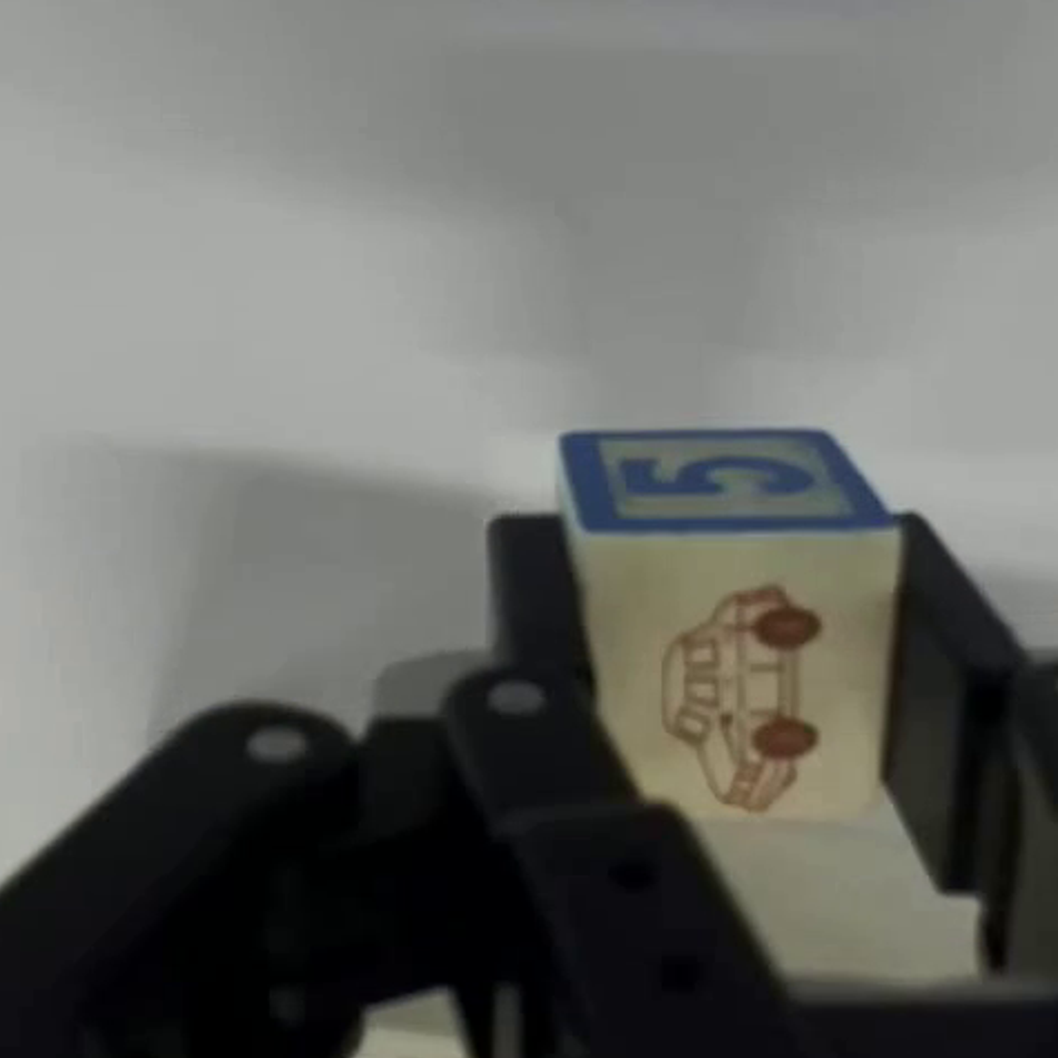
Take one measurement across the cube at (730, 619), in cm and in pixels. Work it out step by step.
Actual size ≈ 3.8 cm
Endpoints: (730, 433), (730, 814)
Size in pixels = 814 − 433 = 381 px
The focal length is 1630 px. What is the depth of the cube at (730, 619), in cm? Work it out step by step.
Depth = focal length × actual size / size in pixels = 1630 × 3.8 / 381 = 16.3 cm
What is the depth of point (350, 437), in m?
0.207
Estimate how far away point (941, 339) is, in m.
0.204
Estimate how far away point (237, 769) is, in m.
0.116
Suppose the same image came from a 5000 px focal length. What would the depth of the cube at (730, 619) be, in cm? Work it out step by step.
Depth = focal length × actual size / size in pixels = 5000 × 3.8 / 381 = 49.9 cm
